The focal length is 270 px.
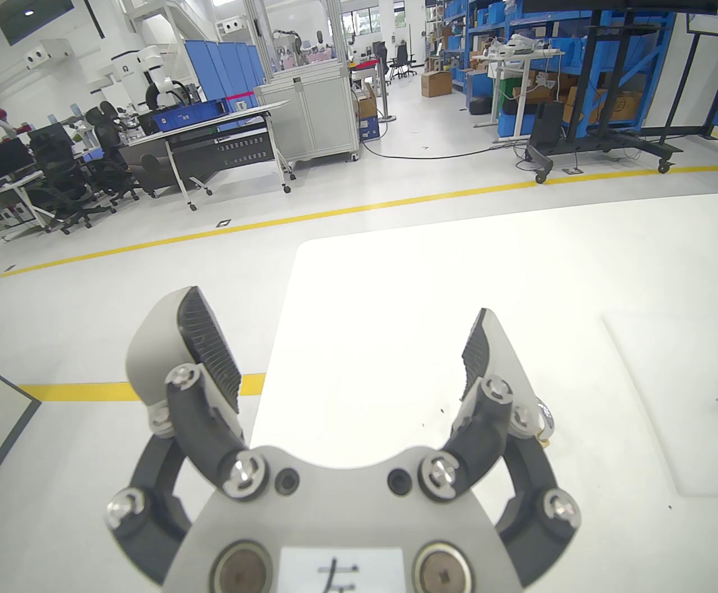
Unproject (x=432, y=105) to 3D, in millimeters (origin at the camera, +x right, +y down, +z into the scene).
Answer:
(1291, -2958, 4049)

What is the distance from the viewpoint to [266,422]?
298 mm

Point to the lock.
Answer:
[544, 422]

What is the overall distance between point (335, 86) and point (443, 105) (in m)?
2.323

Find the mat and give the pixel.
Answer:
[663, 392]

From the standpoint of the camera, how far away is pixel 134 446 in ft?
3.292

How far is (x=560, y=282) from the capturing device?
0.358 meters

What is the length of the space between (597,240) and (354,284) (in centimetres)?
38.8

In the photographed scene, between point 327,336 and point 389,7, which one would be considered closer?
point 327,336

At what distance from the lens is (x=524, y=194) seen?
5.931 feet

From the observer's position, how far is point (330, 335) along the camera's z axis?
0.364m

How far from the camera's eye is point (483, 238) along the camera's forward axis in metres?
0.452

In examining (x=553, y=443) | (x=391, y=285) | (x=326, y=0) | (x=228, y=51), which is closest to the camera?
(x=553, y=443)

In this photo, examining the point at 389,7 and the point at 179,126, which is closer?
the point at 179,126

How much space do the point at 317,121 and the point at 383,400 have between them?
10.013ft

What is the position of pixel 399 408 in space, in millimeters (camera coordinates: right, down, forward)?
(54, 119, 284)

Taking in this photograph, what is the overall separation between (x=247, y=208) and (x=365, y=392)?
2.532 meters

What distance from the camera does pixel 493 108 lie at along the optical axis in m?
2.934

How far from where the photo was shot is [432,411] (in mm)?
276
